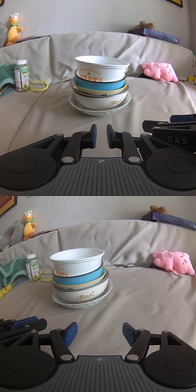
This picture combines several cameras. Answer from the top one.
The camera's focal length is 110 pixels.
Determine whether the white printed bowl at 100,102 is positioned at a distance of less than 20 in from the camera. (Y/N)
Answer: Y
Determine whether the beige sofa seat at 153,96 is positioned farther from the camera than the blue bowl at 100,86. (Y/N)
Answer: Y
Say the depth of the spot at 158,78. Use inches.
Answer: Around 23.4 in.
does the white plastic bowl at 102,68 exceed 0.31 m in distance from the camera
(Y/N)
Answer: N
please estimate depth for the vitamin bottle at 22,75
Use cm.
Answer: It's about 45.7 cm away.
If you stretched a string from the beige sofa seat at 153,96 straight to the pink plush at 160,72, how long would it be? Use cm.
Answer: It comes to 29.1 cm.
